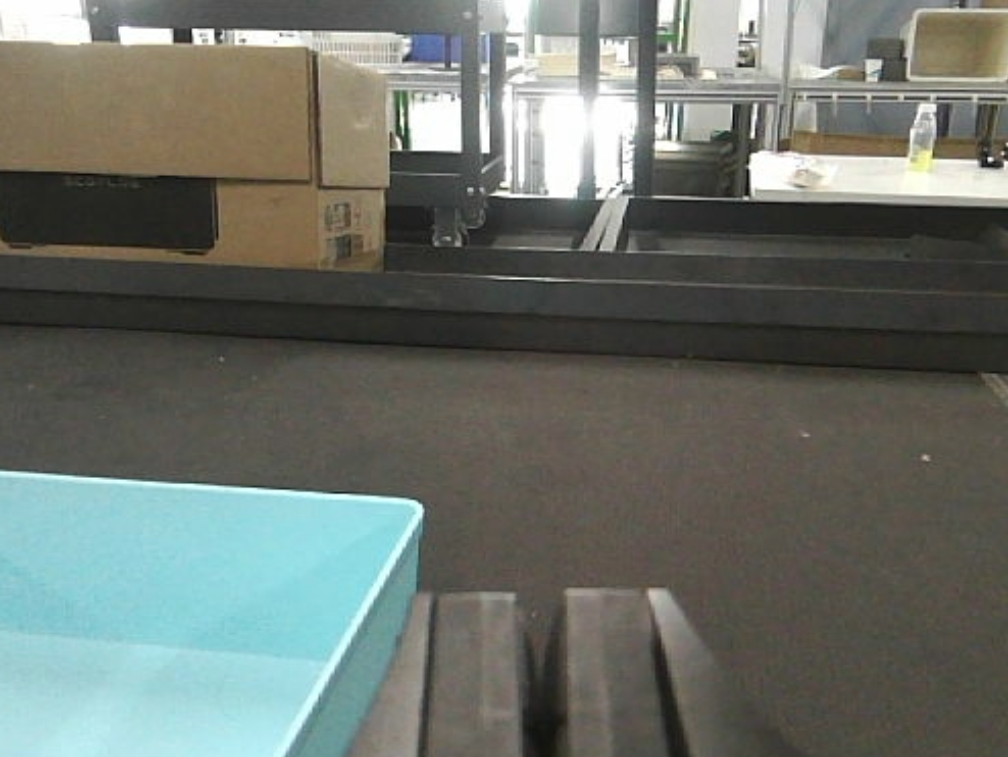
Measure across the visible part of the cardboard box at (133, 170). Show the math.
Actual span ~ 20.6 cm
Endpoints: (132, 258), (136, 48)
Span in the image = sqrt((136 - 132)**2 + (258 - 48)**2) = 210 px
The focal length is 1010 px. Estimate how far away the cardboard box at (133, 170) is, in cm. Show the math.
Distance = focal length * actual span / span in the image = 1010 * 20.6 / 210 = 99.1 cm
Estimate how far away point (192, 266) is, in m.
1.005
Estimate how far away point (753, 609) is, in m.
0.610
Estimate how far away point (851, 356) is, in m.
0.994
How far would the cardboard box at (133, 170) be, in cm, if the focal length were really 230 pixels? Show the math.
Distance = focal length * actual span / span in the image = 230 * 20.6 / 210 = 22.6 cm
